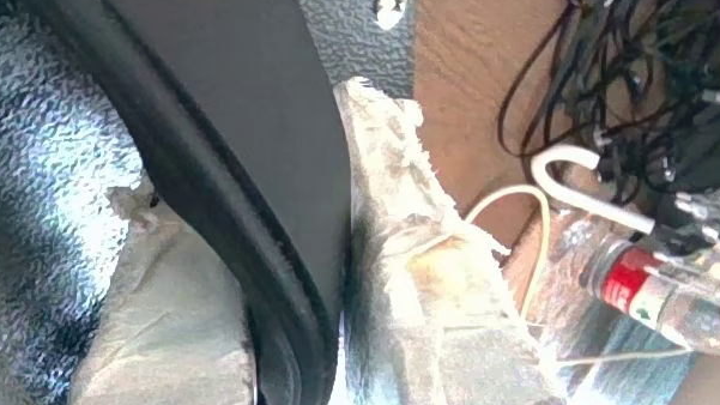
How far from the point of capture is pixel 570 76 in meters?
0.698

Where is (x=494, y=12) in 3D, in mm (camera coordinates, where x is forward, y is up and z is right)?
(595, 145, 100)

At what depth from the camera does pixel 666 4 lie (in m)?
0.742

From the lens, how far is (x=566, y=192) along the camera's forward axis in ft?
2.432

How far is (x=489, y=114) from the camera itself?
2.133 feet

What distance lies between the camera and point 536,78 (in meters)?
0.673

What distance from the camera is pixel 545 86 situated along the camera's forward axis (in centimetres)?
69.0

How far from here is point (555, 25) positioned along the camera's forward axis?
66.0 centimetres

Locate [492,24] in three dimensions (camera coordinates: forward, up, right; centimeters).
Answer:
(60.1, 13.7, 10.0)

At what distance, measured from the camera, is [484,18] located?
0.591 m

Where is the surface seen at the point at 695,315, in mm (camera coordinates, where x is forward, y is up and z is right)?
(743, -98, 292)

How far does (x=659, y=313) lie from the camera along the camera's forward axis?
0.760 meters
